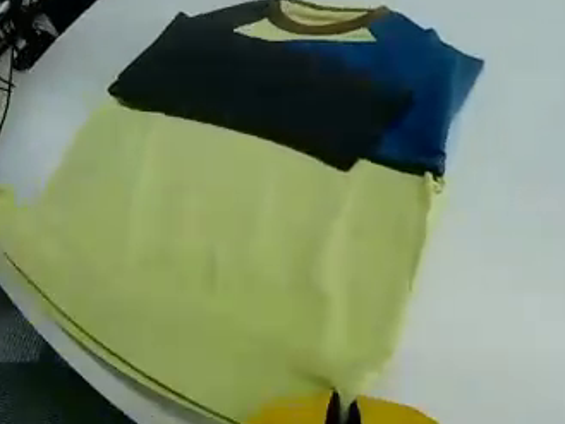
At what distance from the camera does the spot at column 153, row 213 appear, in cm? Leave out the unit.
26.3

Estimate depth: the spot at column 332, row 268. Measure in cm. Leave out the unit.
22.0

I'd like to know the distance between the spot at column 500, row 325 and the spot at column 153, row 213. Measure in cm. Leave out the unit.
25.1

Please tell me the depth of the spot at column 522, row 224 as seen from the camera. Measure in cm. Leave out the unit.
20.6

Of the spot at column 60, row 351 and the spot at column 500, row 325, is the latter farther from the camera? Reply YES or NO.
NO

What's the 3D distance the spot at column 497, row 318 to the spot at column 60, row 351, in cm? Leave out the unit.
32.2

